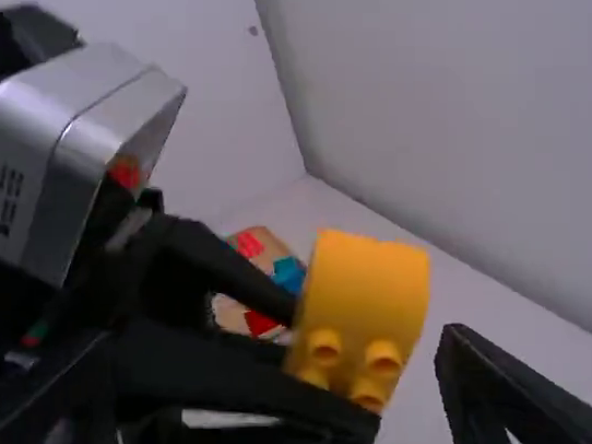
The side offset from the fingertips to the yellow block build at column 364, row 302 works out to 2 centimeters right.
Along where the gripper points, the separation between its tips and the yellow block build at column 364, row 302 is 2 centimeters.
